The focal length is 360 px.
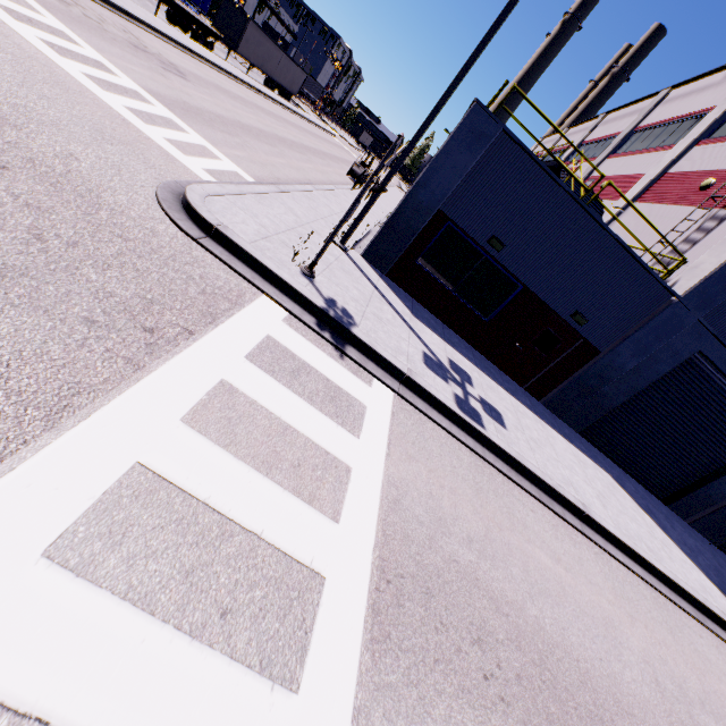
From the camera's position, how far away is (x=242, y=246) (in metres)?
6.29

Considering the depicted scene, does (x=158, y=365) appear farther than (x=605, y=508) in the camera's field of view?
No

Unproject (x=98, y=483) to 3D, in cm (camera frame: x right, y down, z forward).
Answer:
(-191, 87, 262)

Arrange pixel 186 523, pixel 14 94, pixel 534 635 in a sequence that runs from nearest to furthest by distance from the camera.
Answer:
pixel 186 523 < pixel 534 635 < pixel 14 94

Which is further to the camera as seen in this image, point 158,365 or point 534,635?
point 534,635

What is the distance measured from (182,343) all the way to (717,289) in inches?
540

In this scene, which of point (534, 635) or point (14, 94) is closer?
point (534, 635)

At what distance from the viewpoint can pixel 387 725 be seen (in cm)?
269

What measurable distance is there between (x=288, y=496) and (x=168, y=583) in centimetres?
128

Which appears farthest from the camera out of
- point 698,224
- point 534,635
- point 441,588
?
point 698,224

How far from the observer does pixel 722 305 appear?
10641 millimetres

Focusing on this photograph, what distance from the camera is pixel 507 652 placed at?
3.94 metres

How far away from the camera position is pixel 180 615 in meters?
2.38

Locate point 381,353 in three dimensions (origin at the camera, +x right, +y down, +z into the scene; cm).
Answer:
(35, -18, 681)

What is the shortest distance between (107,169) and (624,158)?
25014 millimetres

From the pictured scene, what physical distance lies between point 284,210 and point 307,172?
31.3 ft

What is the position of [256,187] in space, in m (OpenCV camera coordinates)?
(-2.72, -4.49, 9.30)

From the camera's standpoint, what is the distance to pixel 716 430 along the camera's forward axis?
12.7m

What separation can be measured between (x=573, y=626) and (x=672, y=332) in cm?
986

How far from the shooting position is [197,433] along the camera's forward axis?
3.43 meters

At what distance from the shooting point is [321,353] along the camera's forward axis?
5.99 meters

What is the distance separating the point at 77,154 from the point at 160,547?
6158 mm

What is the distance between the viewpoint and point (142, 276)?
4523 millimetres
